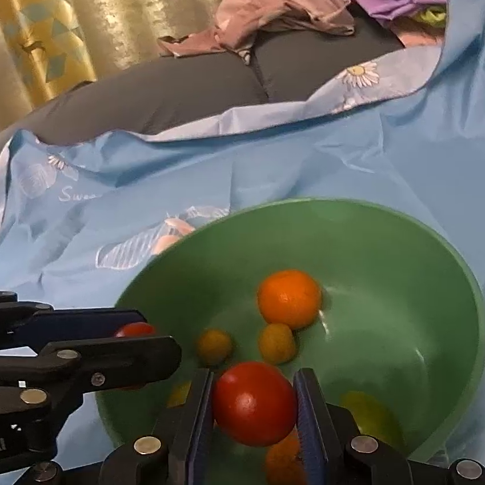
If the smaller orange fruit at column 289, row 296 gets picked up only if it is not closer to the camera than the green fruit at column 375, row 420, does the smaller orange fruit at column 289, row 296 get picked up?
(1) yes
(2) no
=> (1) yes
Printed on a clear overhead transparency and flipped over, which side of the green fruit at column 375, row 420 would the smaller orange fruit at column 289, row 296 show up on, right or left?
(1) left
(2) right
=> (2) right
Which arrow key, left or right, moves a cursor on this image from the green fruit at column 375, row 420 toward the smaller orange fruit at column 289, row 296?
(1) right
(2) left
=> (2) left
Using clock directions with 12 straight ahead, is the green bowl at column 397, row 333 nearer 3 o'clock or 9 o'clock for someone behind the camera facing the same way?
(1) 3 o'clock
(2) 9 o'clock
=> (1) 3 o'clock
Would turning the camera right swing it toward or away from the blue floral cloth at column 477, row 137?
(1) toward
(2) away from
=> (1) toward
